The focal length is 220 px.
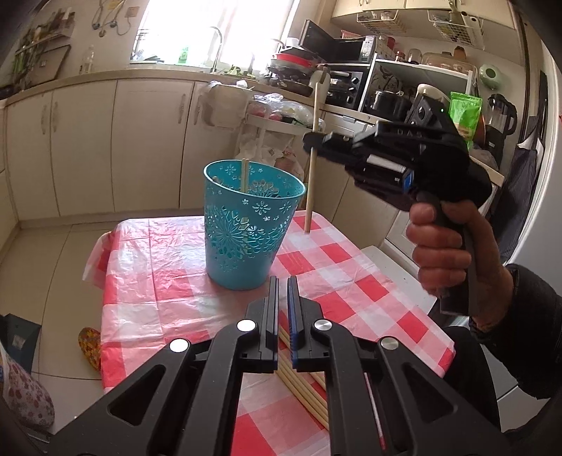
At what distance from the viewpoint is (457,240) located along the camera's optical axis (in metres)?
0.129

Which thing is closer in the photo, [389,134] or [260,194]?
[389,134]

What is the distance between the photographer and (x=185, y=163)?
958mm

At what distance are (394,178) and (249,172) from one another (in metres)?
0.210

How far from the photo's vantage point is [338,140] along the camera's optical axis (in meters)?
0.173

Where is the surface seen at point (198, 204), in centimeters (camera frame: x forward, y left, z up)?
(112.6, 44.1, 12.9)

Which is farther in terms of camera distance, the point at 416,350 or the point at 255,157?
the point at 255,157

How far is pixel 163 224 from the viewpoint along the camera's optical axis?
37.8 centimetres

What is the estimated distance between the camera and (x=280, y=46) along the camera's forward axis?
115.1cm

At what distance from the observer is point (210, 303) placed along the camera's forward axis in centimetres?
26.9

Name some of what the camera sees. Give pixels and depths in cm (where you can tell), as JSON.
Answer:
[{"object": "floral bag", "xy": [21, 396]}, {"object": "teal cut-out basket", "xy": [250, 228], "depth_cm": 23.8}, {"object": "red-checked table", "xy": [351, 277], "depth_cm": 39.3}]

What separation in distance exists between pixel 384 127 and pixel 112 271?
37.2 cm

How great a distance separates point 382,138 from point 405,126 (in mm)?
22

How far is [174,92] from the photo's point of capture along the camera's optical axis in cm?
73.4

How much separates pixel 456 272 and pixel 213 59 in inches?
65.73

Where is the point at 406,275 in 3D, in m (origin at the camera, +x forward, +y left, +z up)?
(0.740, -0.505, -0.189)

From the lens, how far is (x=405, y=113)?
921 mm
